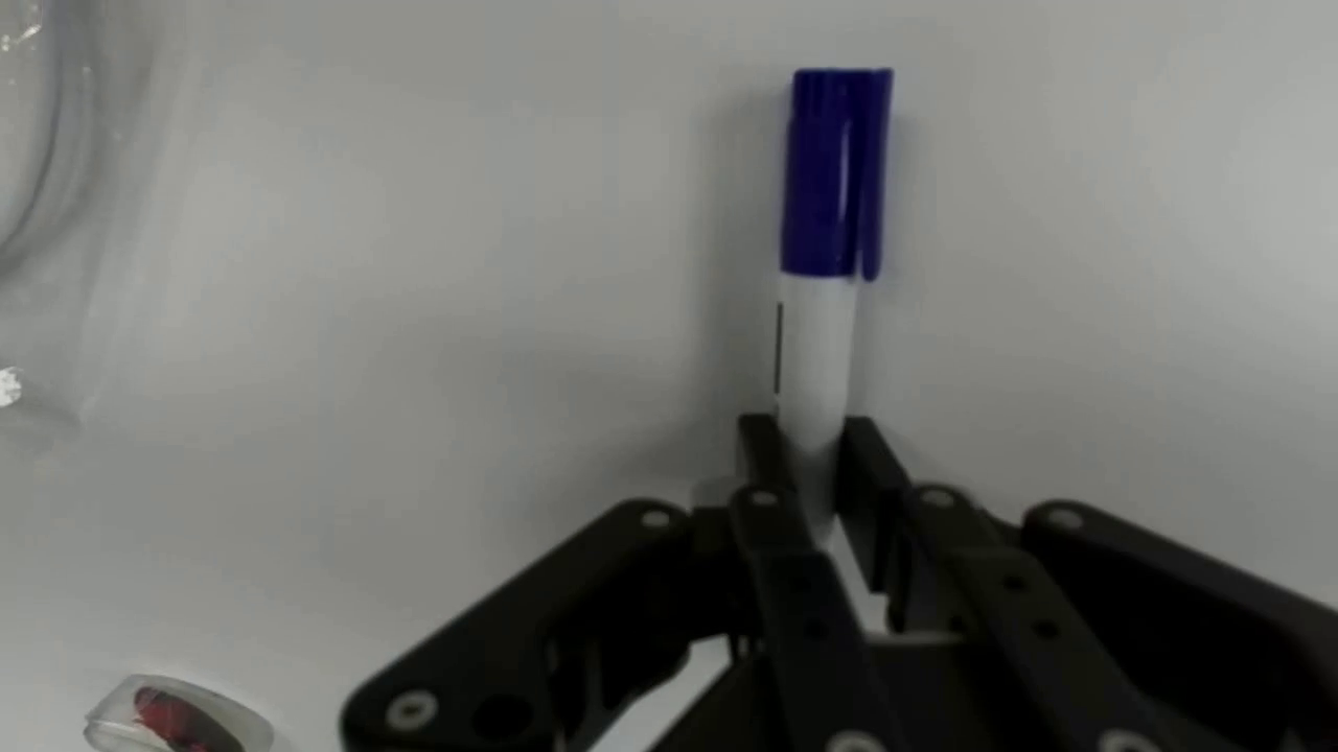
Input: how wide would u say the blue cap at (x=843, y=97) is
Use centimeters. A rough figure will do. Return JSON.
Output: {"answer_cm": 2}
